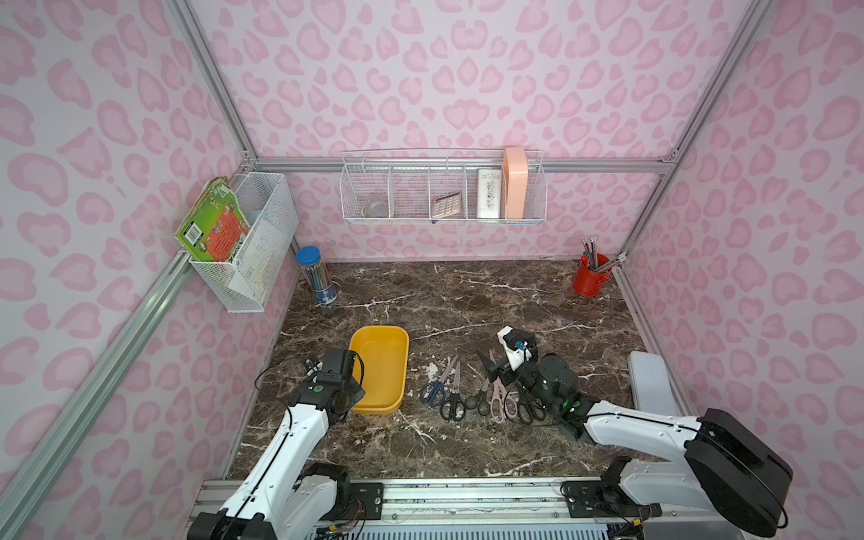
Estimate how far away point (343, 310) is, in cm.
110.5
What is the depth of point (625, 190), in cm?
106.4
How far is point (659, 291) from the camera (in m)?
1.088
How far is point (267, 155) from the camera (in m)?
0.956
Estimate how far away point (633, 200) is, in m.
1.091
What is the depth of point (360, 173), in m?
0.957
